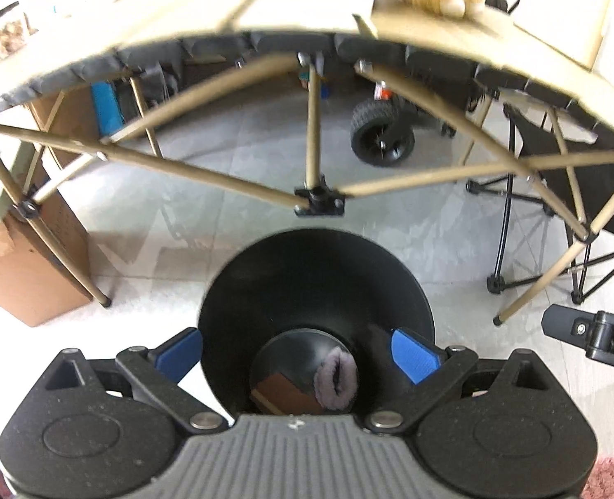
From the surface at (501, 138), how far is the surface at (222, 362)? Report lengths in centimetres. The vector from the surface at (501, 138) to the surface at (222, 362) has a length of 121.8 cm.
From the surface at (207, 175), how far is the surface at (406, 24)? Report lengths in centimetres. The vector from the surface at (207, 175) to the surface at (406, 24) has a length of 20.4 cm.
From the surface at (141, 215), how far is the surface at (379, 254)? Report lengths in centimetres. The vector from the surface at (141, 215) to the surface at (379, 254) has a length of 61.1 cm.
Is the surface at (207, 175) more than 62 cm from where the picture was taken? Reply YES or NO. NO
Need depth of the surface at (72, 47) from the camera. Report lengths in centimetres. Looking through the camera, the surface at (72, 47) is about 11.8 cm away.
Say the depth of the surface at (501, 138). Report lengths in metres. From where the picture was taken, the surface at (501, 138) is about 0.972 m away.
